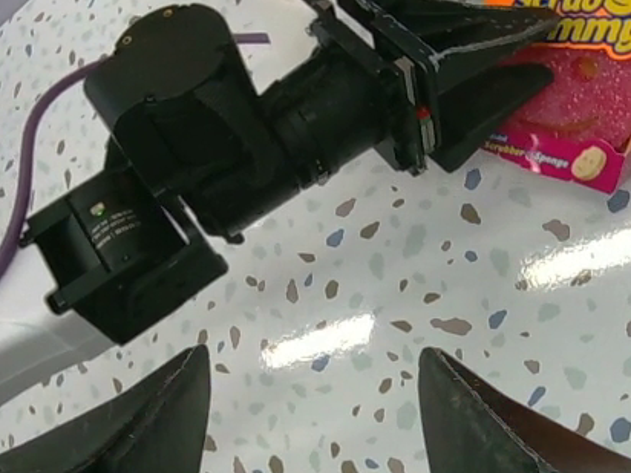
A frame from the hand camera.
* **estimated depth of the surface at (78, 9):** 76.6cm
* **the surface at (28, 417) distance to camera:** 68.7cm
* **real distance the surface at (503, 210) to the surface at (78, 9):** 60.1cm
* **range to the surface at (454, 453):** 10.8cm
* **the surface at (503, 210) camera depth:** 43.0cm
